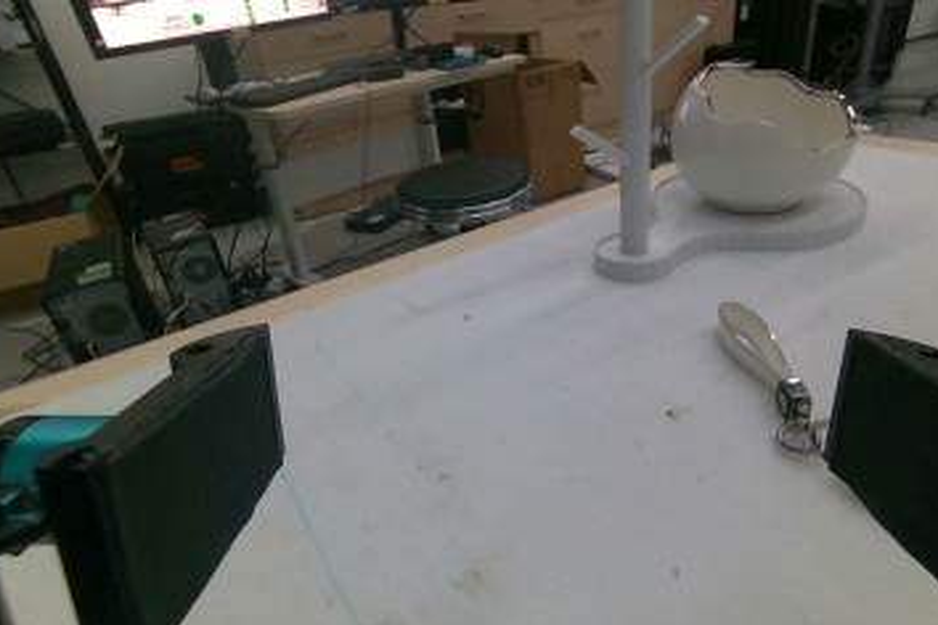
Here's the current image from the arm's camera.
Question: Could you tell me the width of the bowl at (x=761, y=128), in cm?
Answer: It's about 12.6 cm across.

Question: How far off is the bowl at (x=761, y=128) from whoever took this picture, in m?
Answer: Estimated at 0.398 m.

